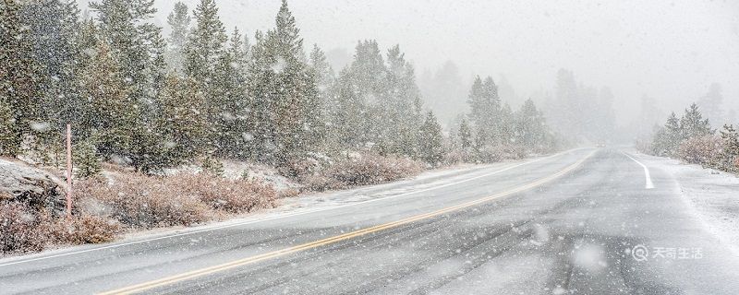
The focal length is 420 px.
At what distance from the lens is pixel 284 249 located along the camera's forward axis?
8.06 metres

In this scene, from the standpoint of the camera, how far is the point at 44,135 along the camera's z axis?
60.4ft

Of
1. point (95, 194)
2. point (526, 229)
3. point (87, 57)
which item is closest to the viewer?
point (526, 229)

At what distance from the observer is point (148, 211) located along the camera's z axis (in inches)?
478

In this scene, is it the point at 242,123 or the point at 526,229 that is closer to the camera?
the point at 526,229

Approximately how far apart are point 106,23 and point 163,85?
42.0ft

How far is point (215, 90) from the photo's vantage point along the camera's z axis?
25.2 metres

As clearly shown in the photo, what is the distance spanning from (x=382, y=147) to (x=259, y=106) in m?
8.32

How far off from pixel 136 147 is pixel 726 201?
2188cm

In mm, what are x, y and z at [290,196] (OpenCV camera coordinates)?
(-3554, 2224, 19078)

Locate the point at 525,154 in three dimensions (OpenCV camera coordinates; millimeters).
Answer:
(19127, 851, 52094)

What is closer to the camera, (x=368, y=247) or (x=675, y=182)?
(x=368, y=247)

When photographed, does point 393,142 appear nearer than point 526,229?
No

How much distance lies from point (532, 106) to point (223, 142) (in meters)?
59.8

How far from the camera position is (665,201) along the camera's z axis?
42.8ft

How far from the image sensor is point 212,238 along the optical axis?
9.64 meters

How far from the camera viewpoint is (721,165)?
76.4 feet

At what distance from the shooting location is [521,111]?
79.9 metres

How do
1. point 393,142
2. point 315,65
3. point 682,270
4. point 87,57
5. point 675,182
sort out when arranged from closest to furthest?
point 682,270, point 675,182, point 87,57, point 393,142, point 315,65

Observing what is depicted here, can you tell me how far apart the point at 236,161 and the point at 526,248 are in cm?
2152

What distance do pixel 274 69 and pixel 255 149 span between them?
5225 mm

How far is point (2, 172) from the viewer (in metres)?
10.6

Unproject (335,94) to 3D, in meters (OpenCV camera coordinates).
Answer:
(-3.98, -6.28, 50.09)
